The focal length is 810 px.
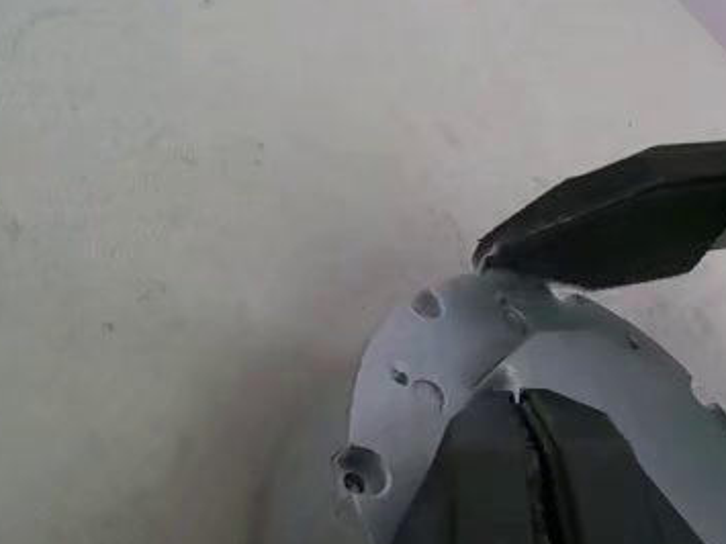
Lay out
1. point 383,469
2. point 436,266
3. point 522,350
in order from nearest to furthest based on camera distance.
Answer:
point 383,469, point 522,350, point 436,266

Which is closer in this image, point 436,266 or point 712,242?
point 712,242

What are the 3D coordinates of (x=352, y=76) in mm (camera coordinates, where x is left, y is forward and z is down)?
(2, 228, -53)

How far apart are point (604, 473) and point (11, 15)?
150mm

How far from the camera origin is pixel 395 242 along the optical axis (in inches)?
7.42

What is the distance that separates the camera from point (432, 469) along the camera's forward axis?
0.084 metres

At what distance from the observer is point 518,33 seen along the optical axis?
0.324 meters

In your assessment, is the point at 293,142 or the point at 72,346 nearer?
the point at 72,346

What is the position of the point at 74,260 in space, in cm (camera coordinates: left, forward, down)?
(4.7, 13.7, -0.1)

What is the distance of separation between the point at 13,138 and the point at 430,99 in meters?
0.131

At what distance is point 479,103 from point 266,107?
3.59 inches

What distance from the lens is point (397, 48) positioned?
0.255 m

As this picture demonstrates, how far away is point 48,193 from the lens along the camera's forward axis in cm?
14.4

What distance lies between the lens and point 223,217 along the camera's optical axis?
163mm

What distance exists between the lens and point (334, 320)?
160 mm

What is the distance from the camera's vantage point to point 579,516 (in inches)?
2.57

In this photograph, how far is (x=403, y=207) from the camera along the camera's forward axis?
20.1 centimetres

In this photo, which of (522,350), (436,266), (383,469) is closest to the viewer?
(383,469)

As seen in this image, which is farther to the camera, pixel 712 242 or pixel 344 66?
pixel 344 66

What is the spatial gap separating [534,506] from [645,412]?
0.209ft

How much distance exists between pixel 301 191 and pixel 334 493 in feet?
0.333

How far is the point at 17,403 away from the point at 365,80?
0.144 metres

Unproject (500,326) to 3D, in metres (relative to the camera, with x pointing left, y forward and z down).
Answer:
(-0.022, 0.126, 0.009)
